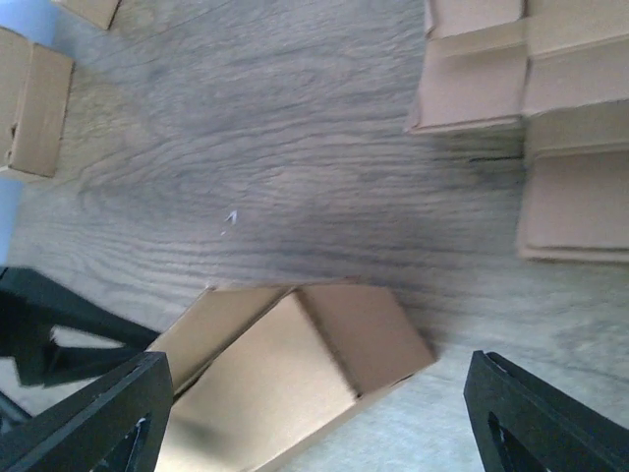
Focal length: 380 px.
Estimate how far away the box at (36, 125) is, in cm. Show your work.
Real size ≈ 18.6 cm
Opposite edges: (36, 44), (36, 179)
Size in the image = 179 − 44 = 135 px
Distance = focal length × real size ÷ size in the image = 380 × 18.6 ÷ 135 = 52.4 cm
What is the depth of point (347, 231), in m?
0.259
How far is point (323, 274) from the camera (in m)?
0.264
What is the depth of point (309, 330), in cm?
15.0
